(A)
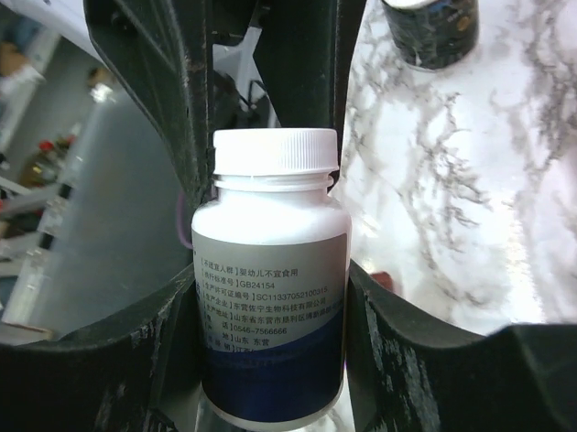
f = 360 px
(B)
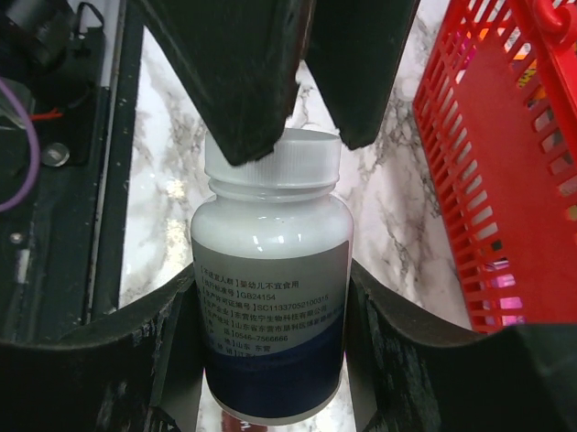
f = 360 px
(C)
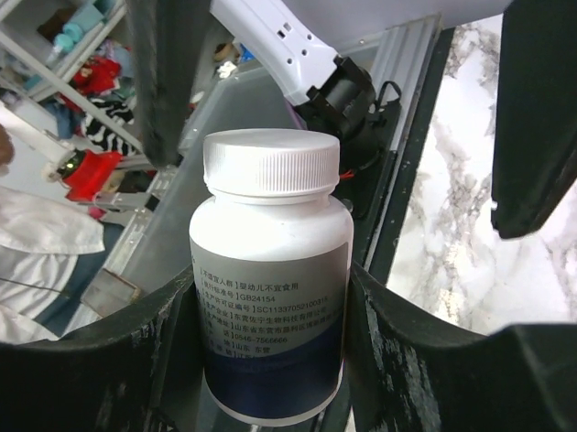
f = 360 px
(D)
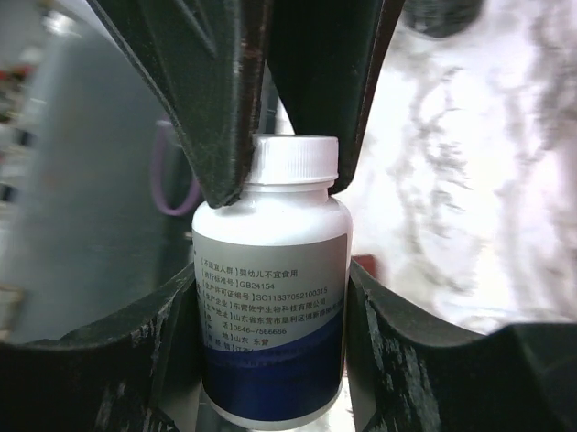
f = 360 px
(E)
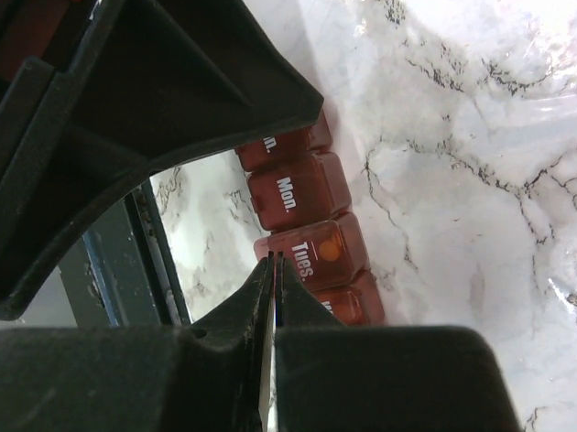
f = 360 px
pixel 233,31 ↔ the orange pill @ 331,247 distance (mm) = 89
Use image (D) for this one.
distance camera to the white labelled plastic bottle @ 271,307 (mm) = 96
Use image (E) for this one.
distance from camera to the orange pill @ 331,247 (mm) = 152
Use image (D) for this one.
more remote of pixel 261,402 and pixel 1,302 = pixel 1,302
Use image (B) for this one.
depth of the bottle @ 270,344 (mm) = 100
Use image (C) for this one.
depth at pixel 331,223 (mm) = 98
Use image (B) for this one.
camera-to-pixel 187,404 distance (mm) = 106
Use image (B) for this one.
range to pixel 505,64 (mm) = 257
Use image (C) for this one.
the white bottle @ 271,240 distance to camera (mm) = 91
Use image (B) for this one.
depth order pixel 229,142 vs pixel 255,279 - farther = pixel 255,279
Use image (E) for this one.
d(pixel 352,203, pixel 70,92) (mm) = 121
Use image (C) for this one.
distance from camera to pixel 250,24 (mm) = 363
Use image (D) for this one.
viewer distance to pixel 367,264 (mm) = 354
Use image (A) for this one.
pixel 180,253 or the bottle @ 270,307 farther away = pixel 180,253
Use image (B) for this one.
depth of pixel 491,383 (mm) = 43
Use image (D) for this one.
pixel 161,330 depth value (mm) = 86
